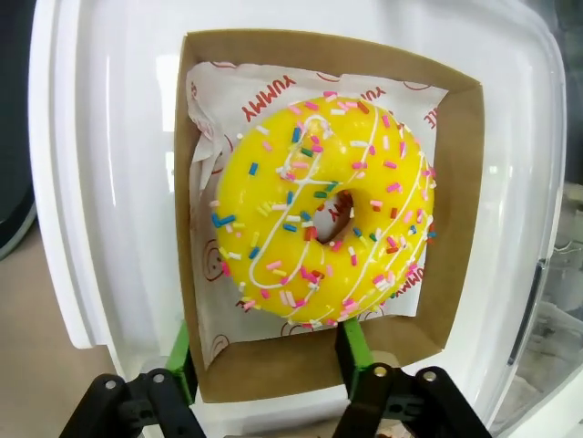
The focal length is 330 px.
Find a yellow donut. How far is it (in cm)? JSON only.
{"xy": [331, 145], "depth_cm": 10.5}
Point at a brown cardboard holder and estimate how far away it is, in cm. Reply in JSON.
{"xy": [256, 370], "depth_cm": 14.1}
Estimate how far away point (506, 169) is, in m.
0.187
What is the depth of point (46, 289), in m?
0.126
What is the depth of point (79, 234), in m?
0.105
